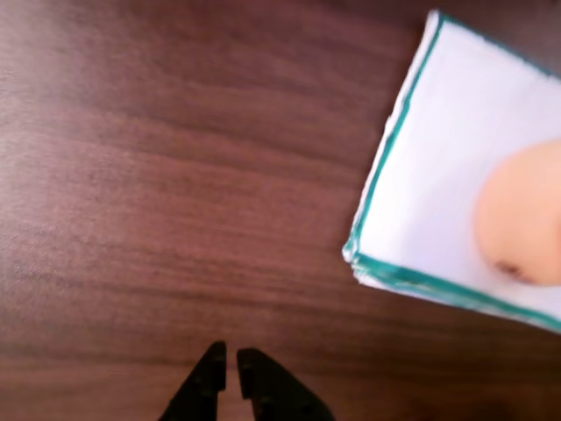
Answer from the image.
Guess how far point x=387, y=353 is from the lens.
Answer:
Approx. 22.5 cm
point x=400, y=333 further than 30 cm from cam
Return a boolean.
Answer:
False
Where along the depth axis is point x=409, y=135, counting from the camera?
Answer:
Approx. 20.5 cm
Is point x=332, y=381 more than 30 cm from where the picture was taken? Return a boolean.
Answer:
False
